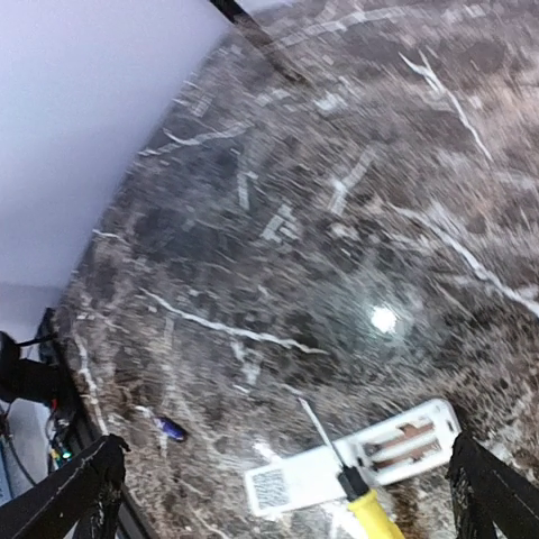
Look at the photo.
Is the gripper going to be short of the yellow-handled screwdriver located at <370, 513> even after moving 80 millimeters in the direction it points? -> No.
The yellow-handled screwdriver located at <370, 513> is the target. How far do I shift sideways and vertically to align? -> I'd say 46 millimeters to the right and 111 millimeters down.
